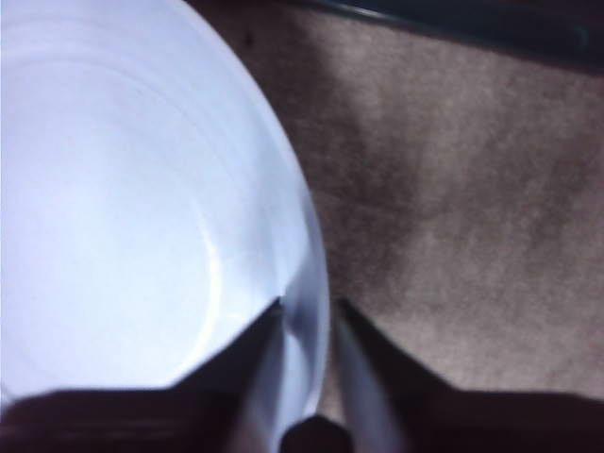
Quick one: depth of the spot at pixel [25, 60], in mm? Roughly 136 millimetres.
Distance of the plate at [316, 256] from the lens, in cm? Roughly 12.2 centimetres.
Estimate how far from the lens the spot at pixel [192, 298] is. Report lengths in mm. Roughly 144 millimetres.
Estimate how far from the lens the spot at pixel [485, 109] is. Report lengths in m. Roughly 0.114 metres.
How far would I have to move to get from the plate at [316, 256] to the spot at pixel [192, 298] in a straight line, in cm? Roughly 4.9 centimetres.
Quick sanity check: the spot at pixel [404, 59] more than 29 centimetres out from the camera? Nope.
